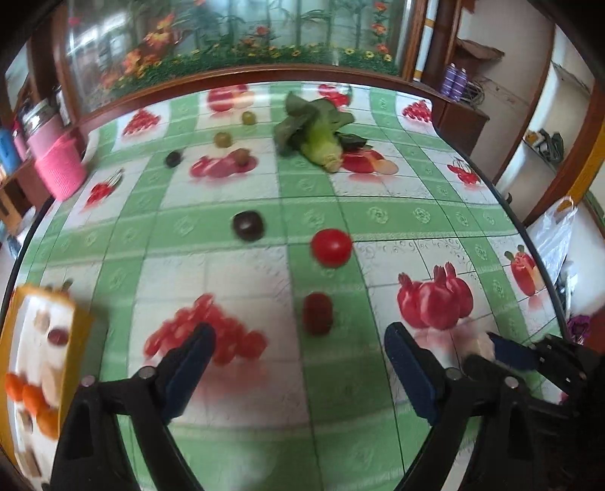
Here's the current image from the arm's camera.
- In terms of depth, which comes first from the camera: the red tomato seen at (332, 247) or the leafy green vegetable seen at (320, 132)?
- The red tomato.
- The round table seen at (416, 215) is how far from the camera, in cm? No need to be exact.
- Around 23 centimeters.
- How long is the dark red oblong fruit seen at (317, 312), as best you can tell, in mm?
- Around 31 millimeters.
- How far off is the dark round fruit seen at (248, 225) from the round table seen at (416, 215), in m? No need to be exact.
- Around 0.18 meters.
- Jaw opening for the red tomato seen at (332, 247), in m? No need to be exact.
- Around 0.03 meters.
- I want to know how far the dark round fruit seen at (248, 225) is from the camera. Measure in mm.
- Around 185 millimeters.
